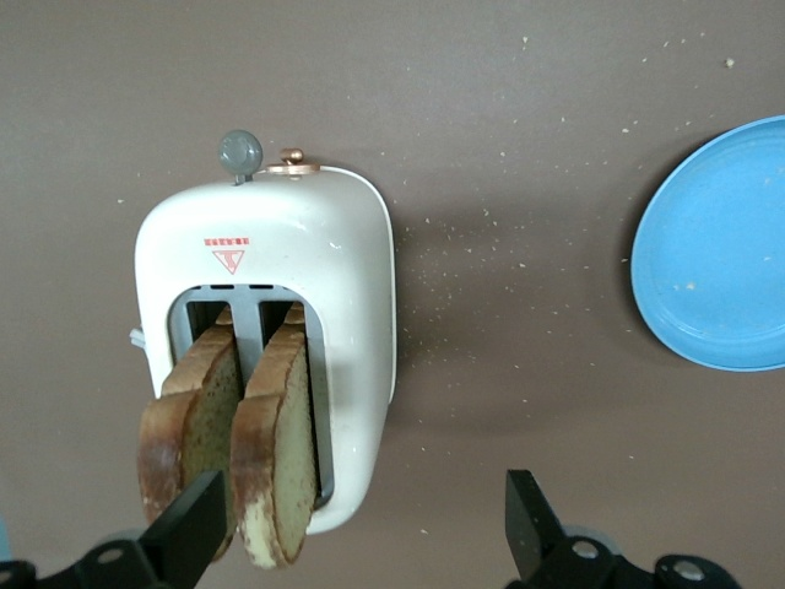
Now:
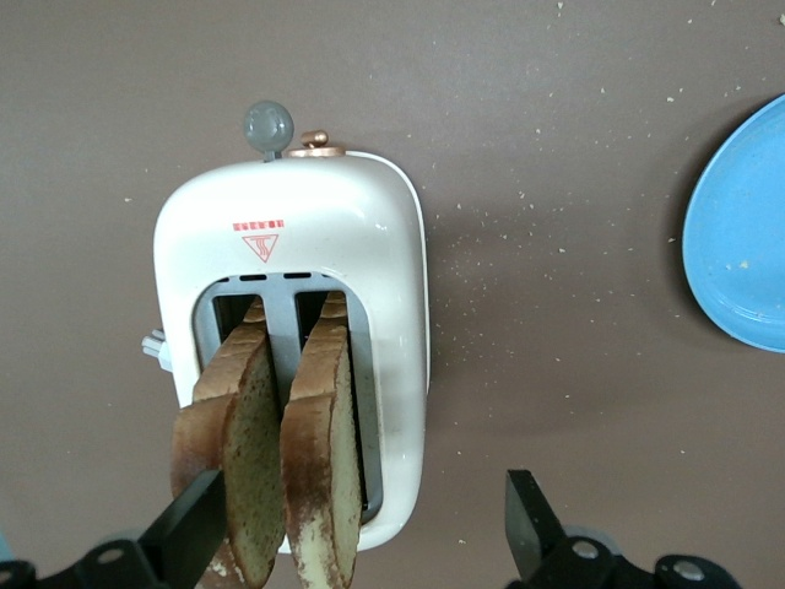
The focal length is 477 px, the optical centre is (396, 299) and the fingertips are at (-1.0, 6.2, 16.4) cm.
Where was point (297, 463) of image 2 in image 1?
[244, 452]
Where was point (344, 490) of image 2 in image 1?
[294, 477]
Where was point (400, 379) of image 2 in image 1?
[351, 381]
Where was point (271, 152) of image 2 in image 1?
[242, 176]
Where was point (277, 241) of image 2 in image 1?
[243, 256]
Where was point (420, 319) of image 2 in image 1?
[378, 327]
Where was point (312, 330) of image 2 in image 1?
[273, 335]
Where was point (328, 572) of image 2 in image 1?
[270, 547]
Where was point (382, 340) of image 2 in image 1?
[334, 346]
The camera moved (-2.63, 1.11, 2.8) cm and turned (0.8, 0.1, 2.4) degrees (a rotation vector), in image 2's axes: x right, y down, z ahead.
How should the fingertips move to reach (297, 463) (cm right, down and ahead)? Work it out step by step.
Same point in image 1: (244, 452)
Lens distortion: small
With the camera's turn undone = (244, 452) rotated by (-0.8, -0.1, -2.4) degrees = (249, 466)
Shift in x = 249 - 297 = -48 px
Pixels from centre = 249 - 396 = -147 px
Depth = (focal length * move right - pixels from centre * move ahead) / shift = (477 * (-2.63) - (-147) * 2.8) / (-48) = (-1254.51 - (-411.6)) / (-48) = -842.91 / (-48) = 17.6 cm
Right of the camera = (x - centre x) * depth / focal length = (297 - 396) * 17.6 / 477 = -3.7 cm
Down from the camera = (y - centre y) * depth / focal length = (463 - 299) * 17.6 / 477 = 6.1 cm
From the fingertips = (right, down, depth) - fingertips = (-3.7, 6.1, 17.6) - (-1.0, 6.2, 16.4) = (-2.7, -0.1, 1.2) cm
If I closed now, would that point be between the fingertips? maybe
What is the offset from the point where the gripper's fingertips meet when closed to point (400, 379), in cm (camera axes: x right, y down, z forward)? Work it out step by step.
Same point in image 1: (351, 381)
Lens distortion: small
With the camera's turn undone = (351, 381) rotated by (-0.8, -0.1, -2.4) degrees = (354, 390)
Shift in x = 354 - 400 = -46 px
Pixels from centre = 354 - 396 = -42 px
Depth = (focal length * move right - pixels from centre * move ahead) / shift = (477 * (-2.63) - (-42) * 2.8) / (-46) = (-1254.51 - (-117.6)) / (-46) = -1136.91 / (-46) = 24.7 cm
Right of the camera = (x - centre x) * depth / focal length = (400 - 396) * 24.7 / 477 = 0.2 cm
Down from the camera = (y - centre y) * depth / focal length = (379 - 299) * 24.7 / 477 = 4.1 cm
From the fingertips = (right, down, depth) - fingertips = (0.2, 4.1, 24.7) - (-1.0, 6.2, 16.4) = (1.2, -2.1, 8.3) cm
If I closed now, would that point be between the fingertips? no
